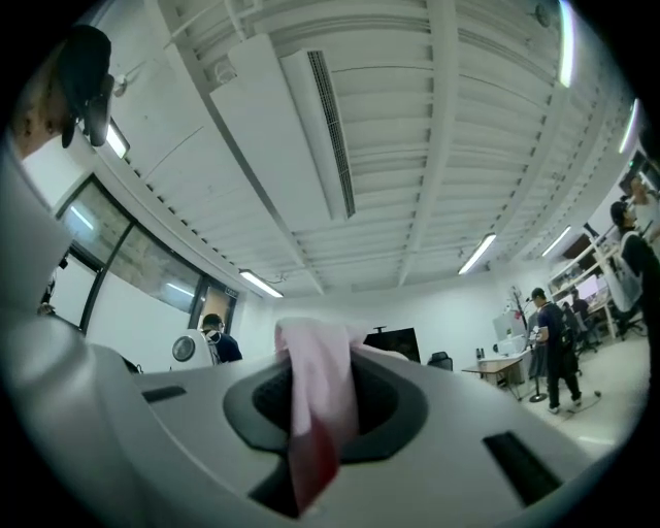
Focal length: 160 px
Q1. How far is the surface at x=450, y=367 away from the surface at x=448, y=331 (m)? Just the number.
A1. 0.73

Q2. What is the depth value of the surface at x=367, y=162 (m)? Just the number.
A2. 1.34

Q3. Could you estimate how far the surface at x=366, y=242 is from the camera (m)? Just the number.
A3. 2.39

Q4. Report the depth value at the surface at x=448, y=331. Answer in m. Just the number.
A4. 2.62

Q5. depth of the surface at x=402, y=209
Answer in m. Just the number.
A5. 1.84

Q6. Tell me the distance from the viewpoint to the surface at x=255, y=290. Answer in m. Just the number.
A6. 3.39

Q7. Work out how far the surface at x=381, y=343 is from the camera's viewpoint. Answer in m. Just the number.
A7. 2.52

